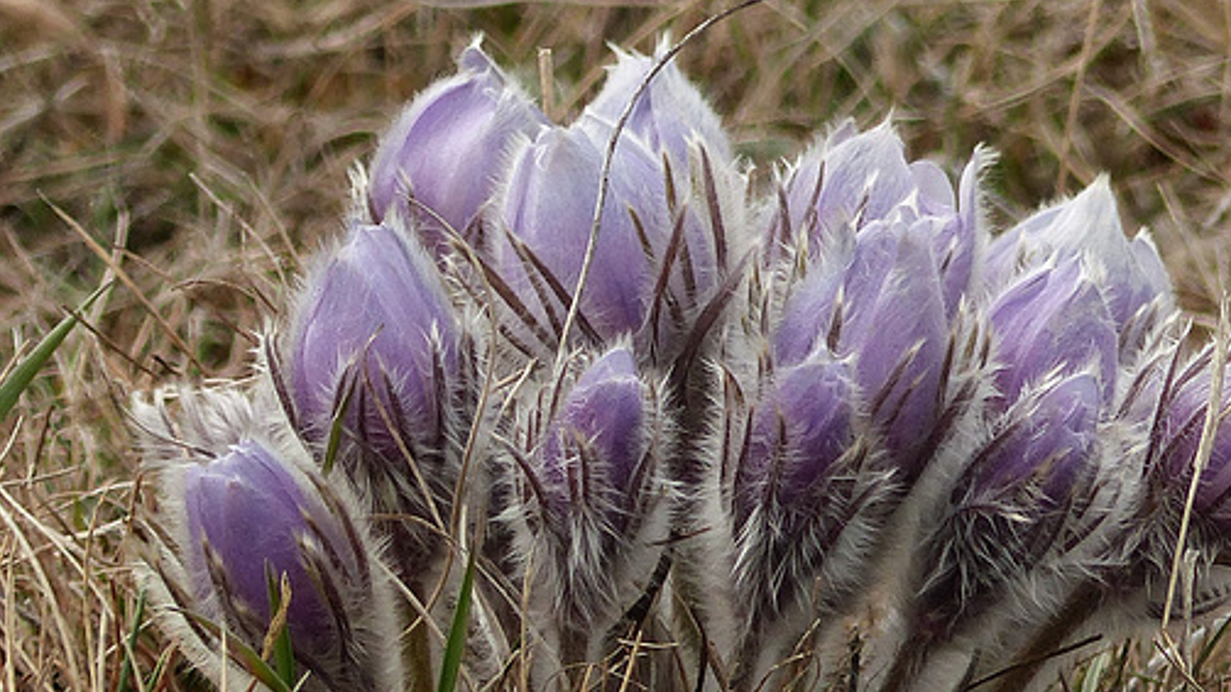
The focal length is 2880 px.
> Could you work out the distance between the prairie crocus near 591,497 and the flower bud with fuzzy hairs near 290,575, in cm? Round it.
Around 5 cm, point to point.
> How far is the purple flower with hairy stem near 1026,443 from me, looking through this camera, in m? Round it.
About 0.43 m.
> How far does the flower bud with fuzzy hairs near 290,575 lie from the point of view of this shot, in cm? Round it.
The flower bud with fuzzy hairs near 290,575 sits about 43 cm away.
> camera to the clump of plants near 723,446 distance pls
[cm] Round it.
Looks like 43 cm.
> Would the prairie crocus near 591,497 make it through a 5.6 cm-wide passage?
yep
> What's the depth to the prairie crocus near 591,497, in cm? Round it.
The depth is 43 cm.
